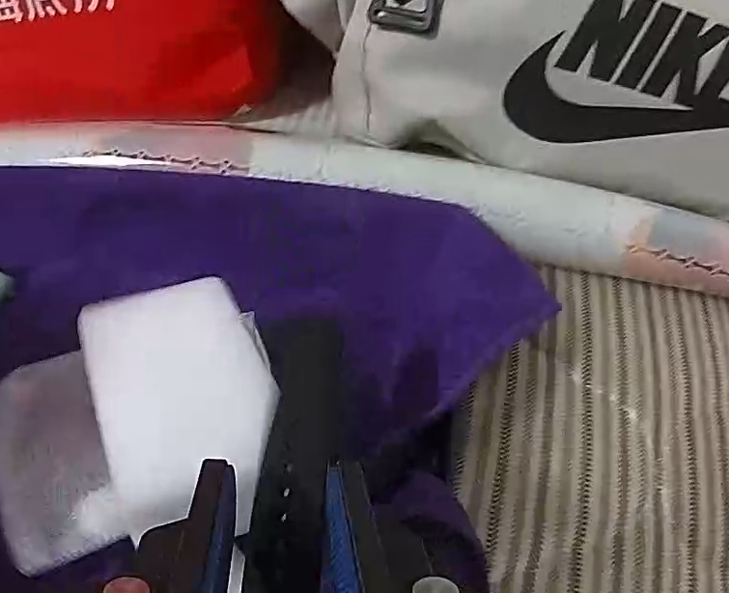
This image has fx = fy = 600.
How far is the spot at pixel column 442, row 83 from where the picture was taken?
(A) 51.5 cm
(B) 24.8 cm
(B) 24.8 cm
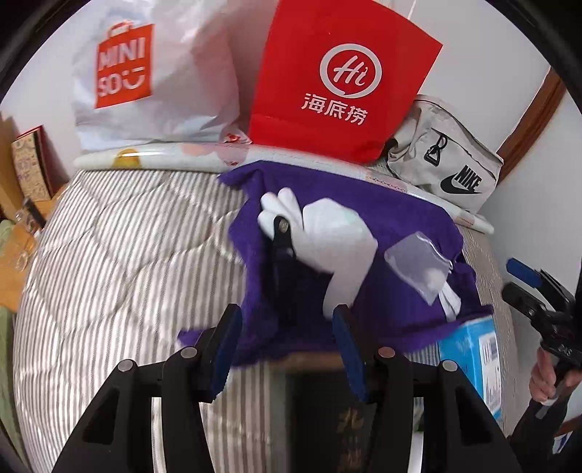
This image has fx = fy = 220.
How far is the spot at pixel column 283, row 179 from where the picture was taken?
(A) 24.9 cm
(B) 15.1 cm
(A) 24.9 cm
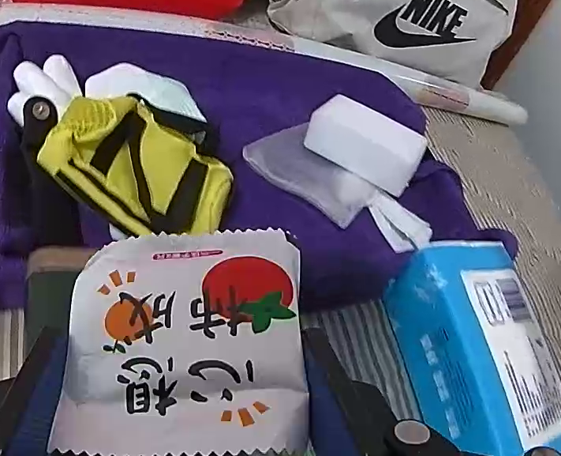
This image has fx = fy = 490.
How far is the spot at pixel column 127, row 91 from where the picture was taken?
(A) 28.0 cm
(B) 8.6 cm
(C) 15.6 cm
(A) 28.0 cm
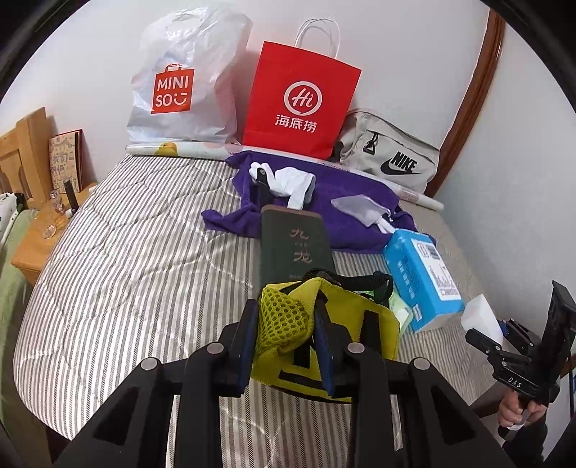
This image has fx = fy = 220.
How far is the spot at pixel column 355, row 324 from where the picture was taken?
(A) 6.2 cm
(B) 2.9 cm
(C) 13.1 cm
(C) 13.1 cm
